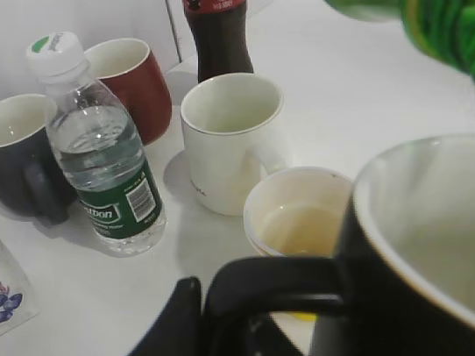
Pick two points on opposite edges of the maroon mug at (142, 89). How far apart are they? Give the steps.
Physical size ≈ 10.3 cm
Edge pixels: (108, 41), (168, 125)
Apparent size = √((168 − 108)² + (125 − 41)²) = 103 px
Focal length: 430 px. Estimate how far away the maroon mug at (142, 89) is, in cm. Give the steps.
Depth = focal length × physical size / apparent size = 430 × 10.3 / 103 = 43.0 cm
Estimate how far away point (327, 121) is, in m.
0.43
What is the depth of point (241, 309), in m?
0.09
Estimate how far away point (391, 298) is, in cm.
7.8
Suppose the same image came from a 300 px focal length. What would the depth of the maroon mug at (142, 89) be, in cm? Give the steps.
Depth = focal length × physical size / apparent size = 300 × 10.3 / 103 = 30.0 cm
